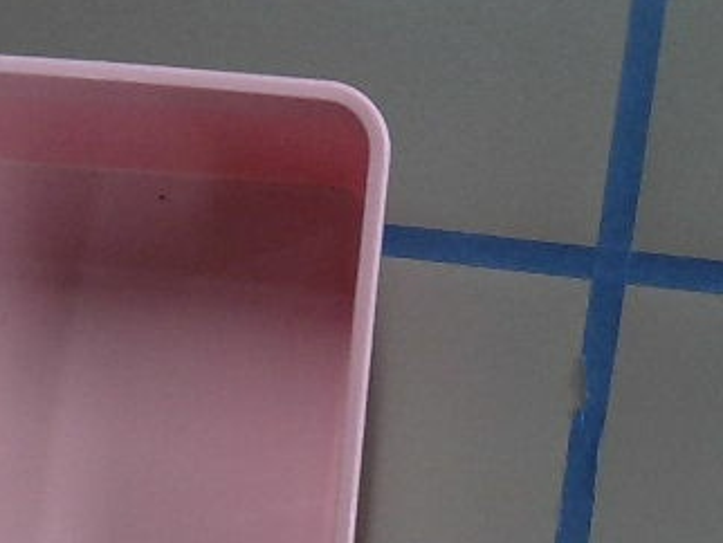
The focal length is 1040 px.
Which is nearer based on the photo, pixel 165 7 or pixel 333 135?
pixel 333 135

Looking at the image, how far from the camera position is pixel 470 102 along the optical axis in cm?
33.2

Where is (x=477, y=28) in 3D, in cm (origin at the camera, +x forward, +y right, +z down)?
(33.3, 3.6, -7.5)

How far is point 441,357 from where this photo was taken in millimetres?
329

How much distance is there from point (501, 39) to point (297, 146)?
0.09 m

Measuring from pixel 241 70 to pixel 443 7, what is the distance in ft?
0.22

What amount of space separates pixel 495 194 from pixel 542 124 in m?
0.03

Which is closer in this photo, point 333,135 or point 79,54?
point 333,135

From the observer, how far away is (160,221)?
1.100 feet

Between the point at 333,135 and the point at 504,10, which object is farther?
the point at 504,10

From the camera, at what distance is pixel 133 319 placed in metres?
0.34

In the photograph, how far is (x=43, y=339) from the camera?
1.104 feet

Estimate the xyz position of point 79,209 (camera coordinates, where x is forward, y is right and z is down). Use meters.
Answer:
(0.337, -0.092, -0.020)

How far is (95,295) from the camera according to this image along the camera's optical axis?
336 mm

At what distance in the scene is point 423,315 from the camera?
330 mm

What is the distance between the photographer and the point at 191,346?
0.33 meters

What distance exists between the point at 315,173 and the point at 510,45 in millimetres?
74

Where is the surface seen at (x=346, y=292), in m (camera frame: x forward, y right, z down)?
(0.330, -0.005, 0.007)

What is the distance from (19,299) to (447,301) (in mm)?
140

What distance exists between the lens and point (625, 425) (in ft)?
1.06

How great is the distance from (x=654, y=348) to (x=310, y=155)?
4.84 inches
